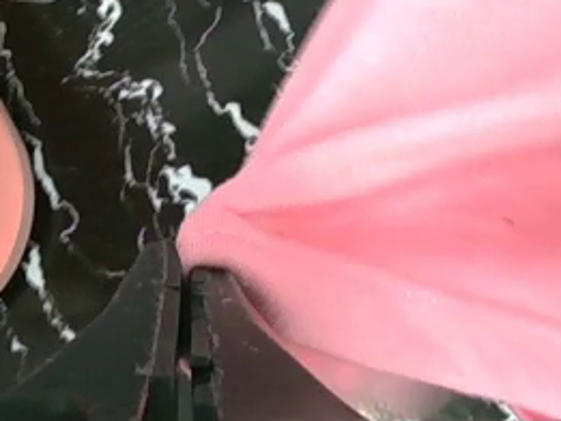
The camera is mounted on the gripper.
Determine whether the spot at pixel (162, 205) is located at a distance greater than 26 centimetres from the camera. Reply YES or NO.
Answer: YES.
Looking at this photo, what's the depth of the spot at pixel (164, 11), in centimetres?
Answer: Around 57.6 centimetres.
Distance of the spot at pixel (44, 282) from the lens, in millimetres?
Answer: Around 572 millimetres.
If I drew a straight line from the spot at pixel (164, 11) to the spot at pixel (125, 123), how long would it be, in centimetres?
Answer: Around 8.3 centimetres.
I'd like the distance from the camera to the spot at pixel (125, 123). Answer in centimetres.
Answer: Around 57.2 centimetres.
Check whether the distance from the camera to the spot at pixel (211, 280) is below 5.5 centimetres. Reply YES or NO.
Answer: NO.
